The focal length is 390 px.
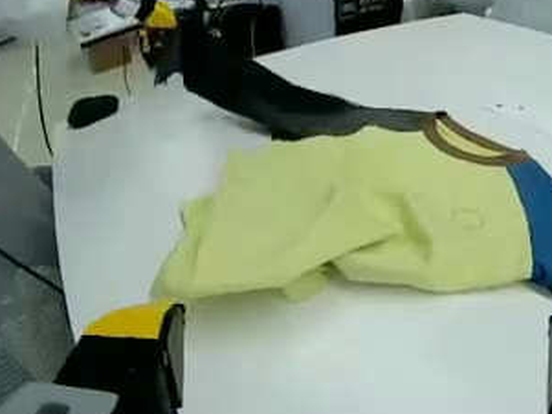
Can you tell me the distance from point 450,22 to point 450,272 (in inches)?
36.24

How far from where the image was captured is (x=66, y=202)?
1.388 feet

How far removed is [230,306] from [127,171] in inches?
10.13

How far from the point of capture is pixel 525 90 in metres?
0.514

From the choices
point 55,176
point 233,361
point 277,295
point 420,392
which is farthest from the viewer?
point 55,176

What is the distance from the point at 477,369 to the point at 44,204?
47.1cm

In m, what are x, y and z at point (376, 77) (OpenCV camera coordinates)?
(0.167, -0.216, 0.608)

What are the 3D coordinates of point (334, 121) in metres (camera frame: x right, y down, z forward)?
(0.075, -0.110, 0.488)

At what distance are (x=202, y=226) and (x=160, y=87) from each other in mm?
438

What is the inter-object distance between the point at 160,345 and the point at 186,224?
26.9 cm

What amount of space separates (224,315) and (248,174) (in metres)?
0.179

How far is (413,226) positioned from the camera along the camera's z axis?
29.1cm

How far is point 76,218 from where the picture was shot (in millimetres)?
396

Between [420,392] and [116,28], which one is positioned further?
[116,28]

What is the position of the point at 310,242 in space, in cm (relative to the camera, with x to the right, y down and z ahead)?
(2.6, 2.7, 29.2)

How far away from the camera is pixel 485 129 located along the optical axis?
43.7 centimetres

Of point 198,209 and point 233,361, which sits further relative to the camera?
point 198,209

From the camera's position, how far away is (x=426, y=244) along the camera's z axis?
10.86 inches

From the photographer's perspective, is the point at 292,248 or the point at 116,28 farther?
the point at 116,28

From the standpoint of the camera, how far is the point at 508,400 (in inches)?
7.36

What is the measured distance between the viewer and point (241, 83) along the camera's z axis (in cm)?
51.7

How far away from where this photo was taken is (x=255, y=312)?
11.03 inches

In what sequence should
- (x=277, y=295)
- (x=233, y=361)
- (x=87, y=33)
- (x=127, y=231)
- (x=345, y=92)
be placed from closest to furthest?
(x=233, y=361), (x=277, y=295), (x=127, y=231), (x=345, y=92), (x=87, y=33)
